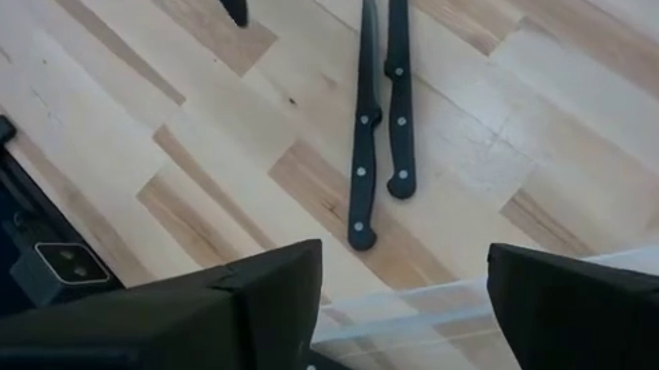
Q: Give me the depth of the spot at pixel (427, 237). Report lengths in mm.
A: It's about 304 mm away.
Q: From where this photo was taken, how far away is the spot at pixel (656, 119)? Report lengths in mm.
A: Approximately 280 mm.
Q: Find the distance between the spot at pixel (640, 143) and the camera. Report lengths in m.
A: Roughly 0.279 m.
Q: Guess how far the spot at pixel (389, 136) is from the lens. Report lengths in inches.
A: The camera is 12.7 in from the spot at pixel (389, 136).
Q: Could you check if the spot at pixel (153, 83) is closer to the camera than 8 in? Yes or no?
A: No
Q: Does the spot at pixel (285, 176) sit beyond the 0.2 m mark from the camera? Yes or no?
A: Yes
